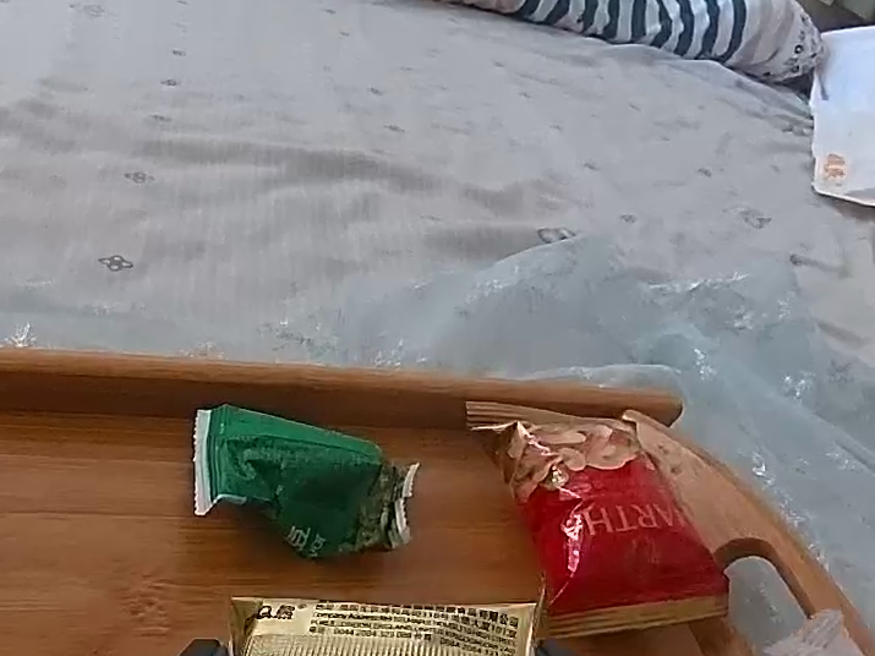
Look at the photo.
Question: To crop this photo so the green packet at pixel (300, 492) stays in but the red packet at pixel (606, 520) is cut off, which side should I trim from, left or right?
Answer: right

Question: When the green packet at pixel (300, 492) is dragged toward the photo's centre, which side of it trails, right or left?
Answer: left

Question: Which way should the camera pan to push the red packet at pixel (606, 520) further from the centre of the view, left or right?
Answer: left

